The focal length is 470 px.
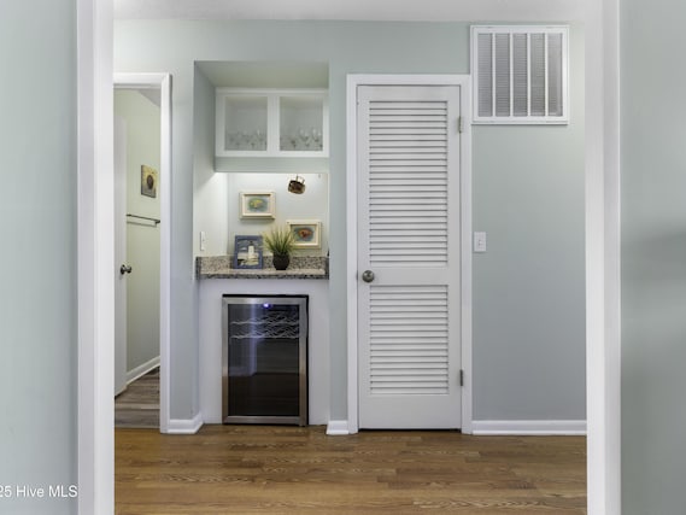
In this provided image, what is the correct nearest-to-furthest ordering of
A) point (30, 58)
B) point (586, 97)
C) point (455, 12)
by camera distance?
point (30, 58), point (586, 97), point (455, 12)

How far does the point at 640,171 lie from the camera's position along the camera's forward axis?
4.47ft

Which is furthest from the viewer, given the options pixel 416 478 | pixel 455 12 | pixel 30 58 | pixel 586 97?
pixel 455 12

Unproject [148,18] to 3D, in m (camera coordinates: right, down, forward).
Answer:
(-1.11, -1.37, 2.74)

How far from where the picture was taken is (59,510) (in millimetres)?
1303

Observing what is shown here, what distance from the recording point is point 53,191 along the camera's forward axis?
50.0 inches

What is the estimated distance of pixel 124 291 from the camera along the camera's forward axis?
3.71 m

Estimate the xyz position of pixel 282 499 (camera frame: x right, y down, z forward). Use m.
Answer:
(-0.25, 1.02, 2.00)

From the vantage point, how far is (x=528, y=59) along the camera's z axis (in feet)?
8.93

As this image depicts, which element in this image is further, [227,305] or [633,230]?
[227,305]

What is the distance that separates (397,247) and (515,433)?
1272 mm

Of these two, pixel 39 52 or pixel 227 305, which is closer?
pixel 39 52

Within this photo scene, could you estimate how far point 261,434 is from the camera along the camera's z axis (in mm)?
2741

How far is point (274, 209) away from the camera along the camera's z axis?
3624 mm

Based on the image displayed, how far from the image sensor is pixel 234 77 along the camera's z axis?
304 cm

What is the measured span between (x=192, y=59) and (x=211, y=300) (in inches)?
56.7

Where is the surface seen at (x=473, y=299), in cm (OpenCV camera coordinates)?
(76, 25, 275)

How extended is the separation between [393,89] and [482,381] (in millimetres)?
1783

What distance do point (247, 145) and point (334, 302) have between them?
1290 mm

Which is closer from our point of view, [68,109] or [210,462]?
[68,109]

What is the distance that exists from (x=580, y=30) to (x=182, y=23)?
231 cm

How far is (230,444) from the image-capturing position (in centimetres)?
260

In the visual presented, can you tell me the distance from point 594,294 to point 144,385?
3.52 metres
